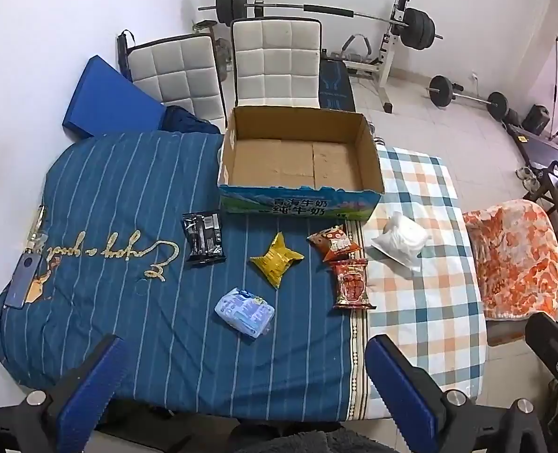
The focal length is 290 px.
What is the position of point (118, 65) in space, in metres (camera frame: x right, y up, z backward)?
(-0.621, 0.677, -0.904)

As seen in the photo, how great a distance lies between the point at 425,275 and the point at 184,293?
1.710 ft

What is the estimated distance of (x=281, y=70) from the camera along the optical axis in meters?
1.191

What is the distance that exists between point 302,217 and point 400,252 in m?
0.225

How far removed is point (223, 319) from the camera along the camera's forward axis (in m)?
0.515

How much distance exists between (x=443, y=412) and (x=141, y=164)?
0.767 meters

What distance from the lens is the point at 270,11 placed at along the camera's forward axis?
1710 mm

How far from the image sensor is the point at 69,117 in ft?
2.143

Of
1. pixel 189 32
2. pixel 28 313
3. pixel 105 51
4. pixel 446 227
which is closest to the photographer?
pixel 28 313

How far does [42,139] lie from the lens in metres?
0.578

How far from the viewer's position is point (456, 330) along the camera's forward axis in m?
0.519

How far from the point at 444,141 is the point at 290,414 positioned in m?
2.125

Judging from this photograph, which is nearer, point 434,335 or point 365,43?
point 434,335

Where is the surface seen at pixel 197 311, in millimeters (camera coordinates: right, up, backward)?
(-156, -163, -519)

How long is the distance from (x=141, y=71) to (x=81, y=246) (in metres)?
0.819

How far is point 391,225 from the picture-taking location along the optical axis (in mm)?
602

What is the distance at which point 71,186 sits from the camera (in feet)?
1.983

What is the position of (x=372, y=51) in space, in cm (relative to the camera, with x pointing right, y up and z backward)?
(80.4, 144.1, -196.6)

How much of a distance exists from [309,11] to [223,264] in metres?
1.831

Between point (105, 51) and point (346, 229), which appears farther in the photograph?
point (105, 51)

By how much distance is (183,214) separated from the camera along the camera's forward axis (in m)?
0.623

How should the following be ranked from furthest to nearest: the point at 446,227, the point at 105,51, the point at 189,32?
the point at 189,32
the point at 105,51
the point at 446,227
